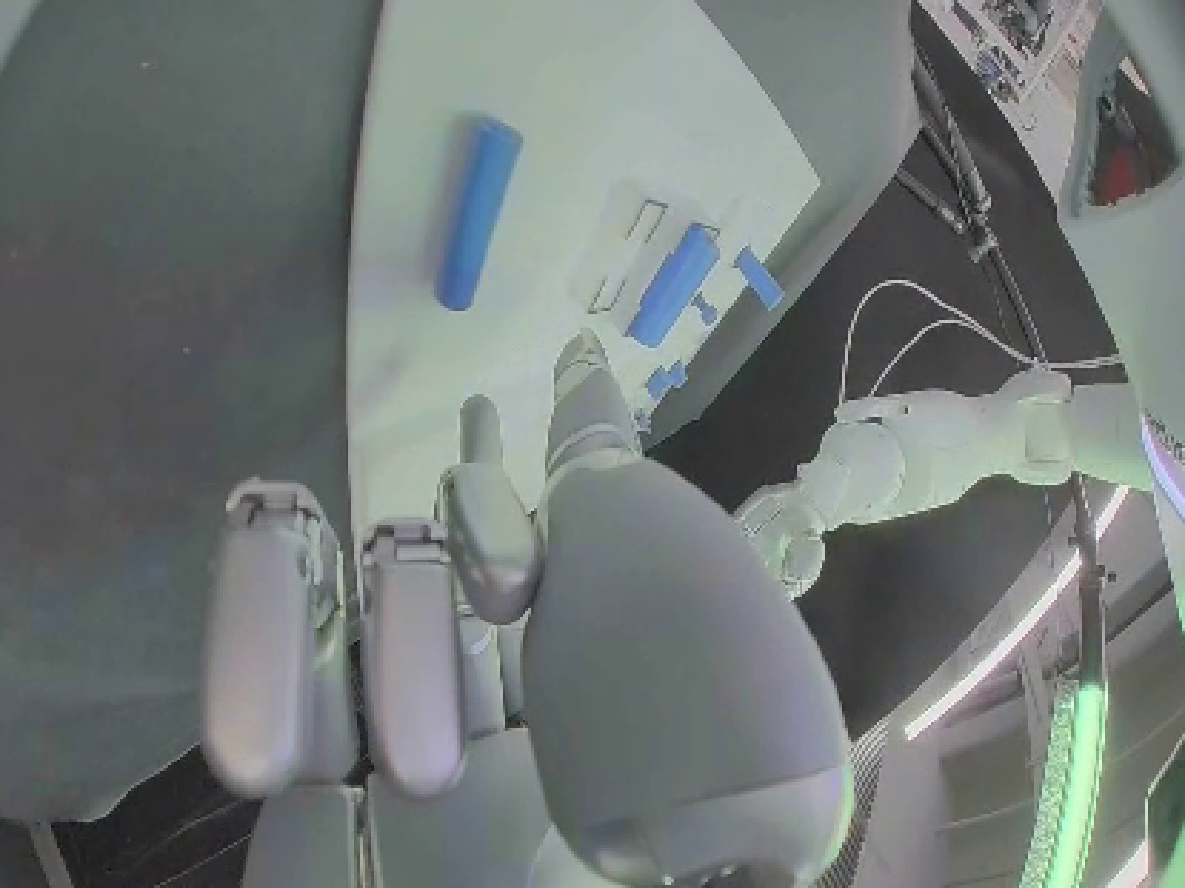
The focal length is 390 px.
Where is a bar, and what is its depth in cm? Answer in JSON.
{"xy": [481, 207], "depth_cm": 9.6}
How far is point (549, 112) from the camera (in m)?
0.099
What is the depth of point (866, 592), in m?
0.795
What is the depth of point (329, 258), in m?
0.095
